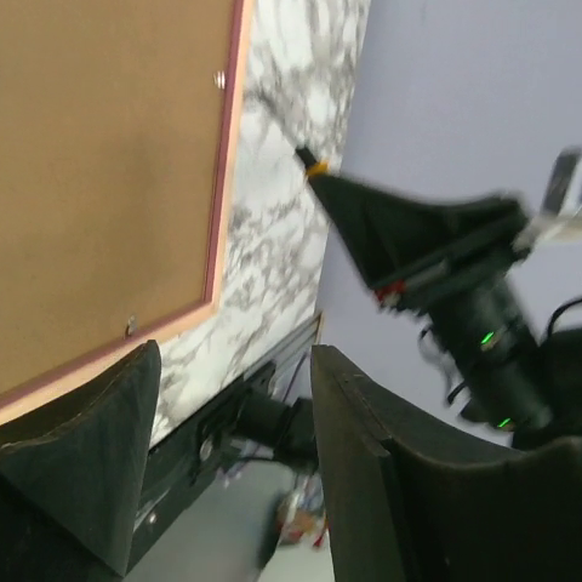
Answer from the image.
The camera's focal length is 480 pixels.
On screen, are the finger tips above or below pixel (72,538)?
above

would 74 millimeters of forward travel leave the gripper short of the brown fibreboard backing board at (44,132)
yes

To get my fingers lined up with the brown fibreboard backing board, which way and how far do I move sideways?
left by 104 millimeters

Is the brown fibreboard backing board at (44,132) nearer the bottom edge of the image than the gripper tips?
no

